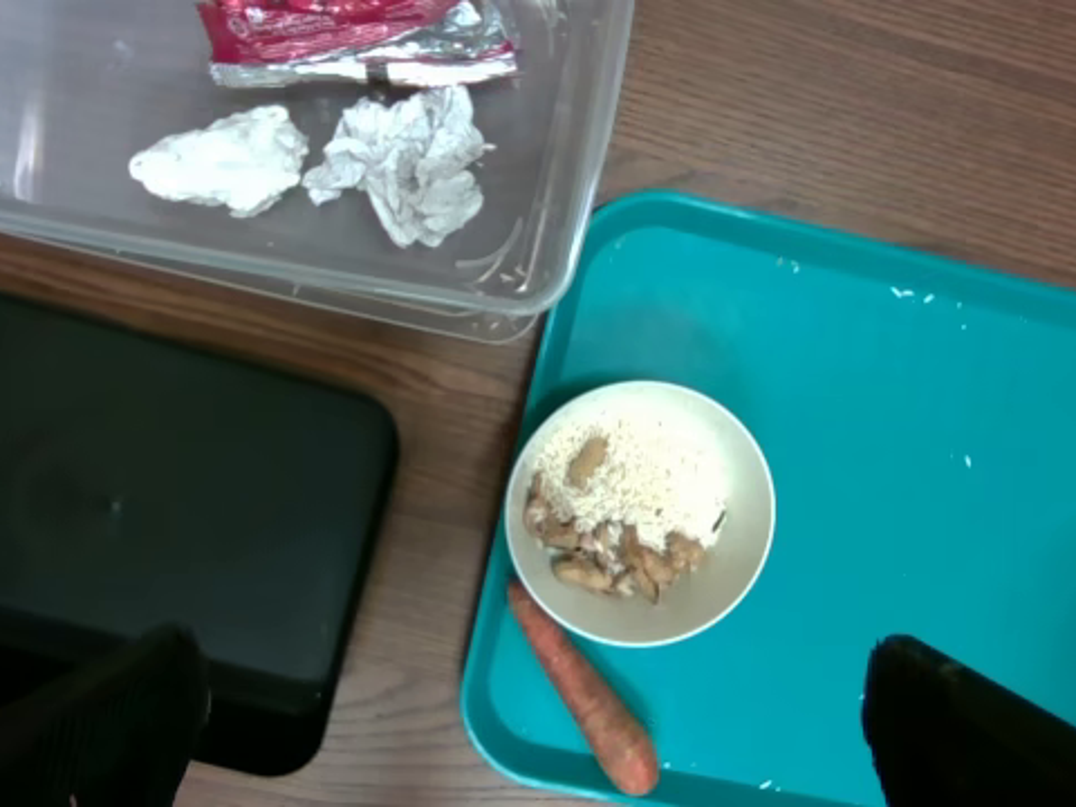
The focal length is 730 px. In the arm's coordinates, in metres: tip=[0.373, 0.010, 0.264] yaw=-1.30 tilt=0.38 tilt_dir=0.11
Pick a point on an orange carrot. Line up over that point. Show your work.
Orange carrot: pixel (622, 747)
Spot straight below the gripper: (501, 430)
Offset right in the image ≈ 0.059 m
Offset up in the image ≈ -0.151 m
Image right, in the arm's axes = (cos(yaw), sin(yaw)) = (cos(-1.30), sin(-1.30)) = (0.267, -0.964)
Image up, in the arm's axes = (-sin(yaw), cos(yaw)) = (0.964, 0.267)
Move = offset right × image right + offset up × image up = 0.059 × (0.267, -0.964) + (-0.151) × (0.964, 0.267) = (-0.130, -0.097) m
New position = tip + move = (0.373, 0.010) + (-0.130, -0.097) = (0.243, -0.087) m
Distance to move = √((-0.130)² + (-0.097)²) = 0.162 m
Already lined up (within 0.02 m)? 0.162 ≥ 0.02, so no
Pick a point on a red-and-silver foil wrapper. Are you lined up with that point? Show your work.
Red-and-silver foil wrapper: pixel (409, 43)
Spot straight below the gripper: (501, 430)
Offset right in the image ≈ -0.040 m
Offset up in the image ≈ 0.168 m
Image right, in the arm's axes = (cos(yaw), sin(yaw)) = (cos(-1.30), sin(-1.30)) = (0.267, -0.964)
Image up, in the arm's axes = (-sin(yaw), cos(yaw)) = (0.964, 0.267)
Move = offset right × image right + offset up × image up = -0.040 × (0.267, -0.964) + 0.168 × (0.964, 0.267) = (0.151, 0.083) m
New position = tip + move = (0.373, 0.010) + (0.151, 0.083) = (0.524, 0.093) m
Distance to move = √(0.151² + 0.083²) = 0.172 m
Lined up (within 0.02 m)? 0.172 ≥ 0.02, so no
